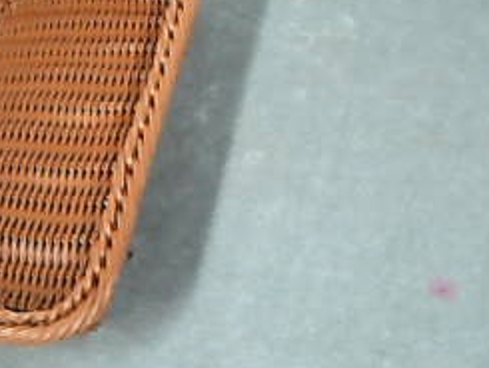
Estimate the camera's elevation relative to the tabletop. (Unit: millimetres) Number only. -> 393
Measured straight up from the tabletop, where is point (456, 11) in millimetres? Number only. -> 0
